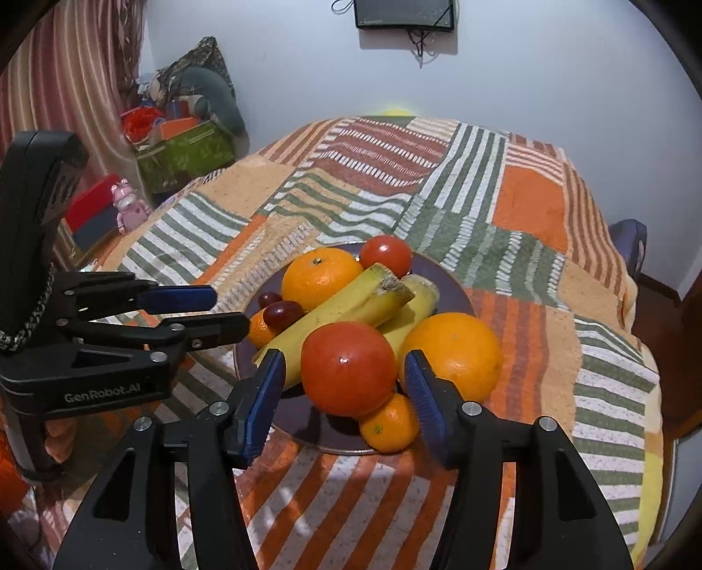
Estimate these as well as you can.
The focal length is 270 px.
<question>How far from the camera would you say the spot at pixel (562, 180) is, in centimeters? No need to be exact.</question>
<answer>Close to 33 centimeters.</answer>
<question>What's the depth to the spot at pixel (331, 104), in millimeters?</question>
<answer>About 1069 millimeters.</answer>
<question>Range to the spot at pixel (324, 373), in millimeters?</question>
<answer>The spot at pixel (324, 373) sits about 119 millimeters away.</answer>
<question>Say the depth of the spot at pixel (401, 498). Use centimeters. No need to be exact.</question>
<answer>Its depth is about 12 centimeters.</answer>
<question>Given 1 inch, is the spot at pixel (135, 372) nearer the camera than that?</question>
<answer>nope</answer>
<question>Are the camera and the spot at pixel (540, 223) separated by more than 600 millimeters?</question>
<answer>nope</answer>
